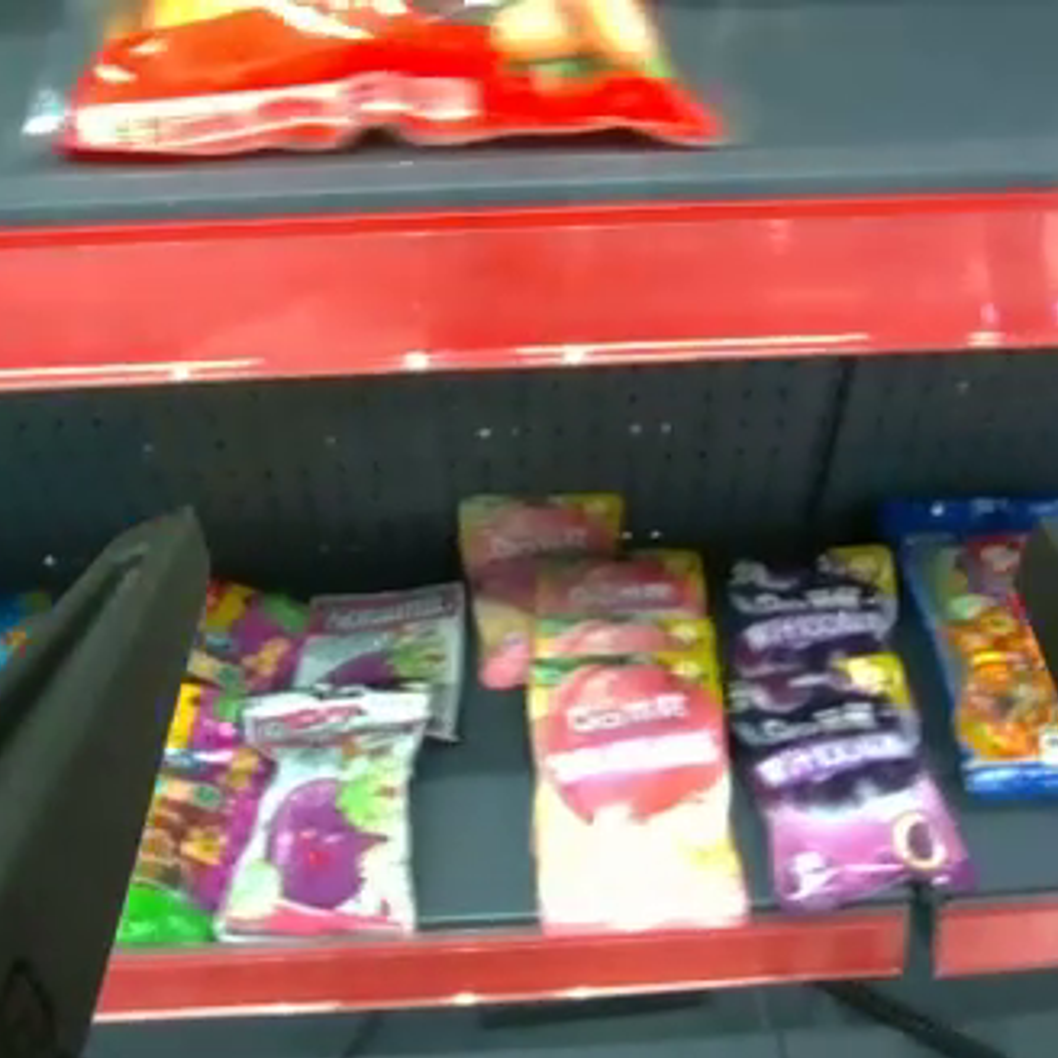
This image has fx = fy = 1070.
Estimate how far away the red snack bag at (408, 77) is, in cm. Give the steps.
Physical span ≈ 15.8 cm
Endpoints: (85, 77), (669, 77)
Span in pixels = 669 − 85 = 584 px
Depth = focal length × physical span / span in pixels = 1070 × 15.8 / 584 = 28.9 cm
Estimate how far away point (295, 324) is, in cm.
27.7
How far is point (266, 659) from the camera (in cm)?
67.7
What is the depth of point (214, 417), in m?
0.66
